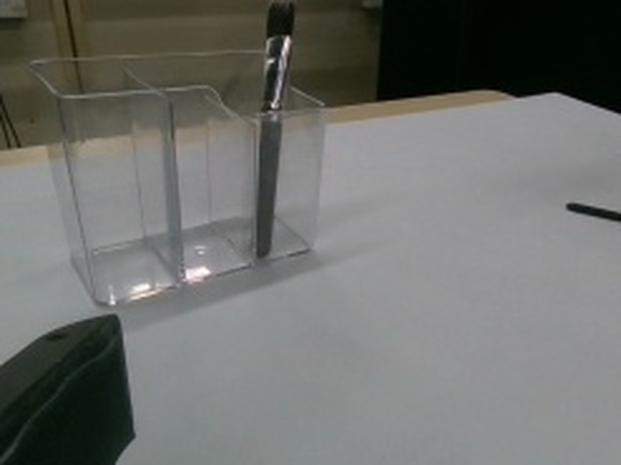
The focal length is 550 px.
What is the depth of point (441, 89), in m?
1.513
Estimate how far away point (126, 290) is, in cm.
26.4
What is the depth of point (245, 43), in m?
1.577
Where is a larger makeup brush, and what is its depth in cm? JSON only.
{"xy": [275, 59], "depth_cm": 29.2}
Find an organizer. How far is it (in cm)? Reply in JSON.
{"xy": [157, 121], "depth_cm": 23.0}
